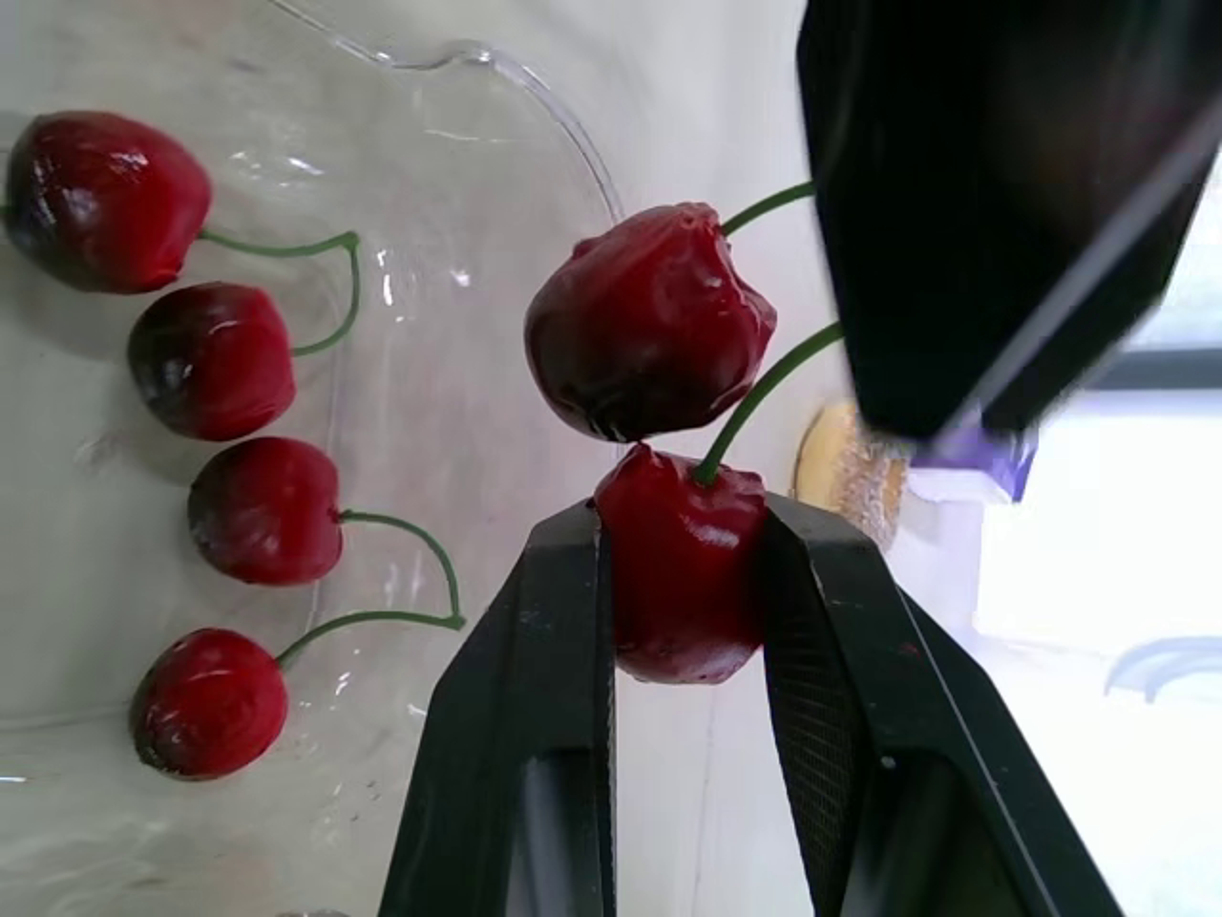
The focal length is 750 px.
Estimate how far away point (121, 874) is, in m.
0.148
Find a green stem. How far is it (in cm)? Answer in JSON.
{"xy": [294, 648], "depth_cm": 16.9}
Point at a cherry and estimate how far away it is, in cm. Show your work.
Position in the image: (107, 199)
Edges: (62, 279), (140, 122)
Size in pixels = sqrt((140 - 62)^2 + (279 - 122)^2) = 175 px
True size: about 3.1 cm
Depth = focal length * true size / size in pixels = 750 * 3.1 / 175 = 13.3 cm
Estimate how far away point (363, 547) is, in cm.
18.7
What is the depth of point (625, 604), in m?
0.089
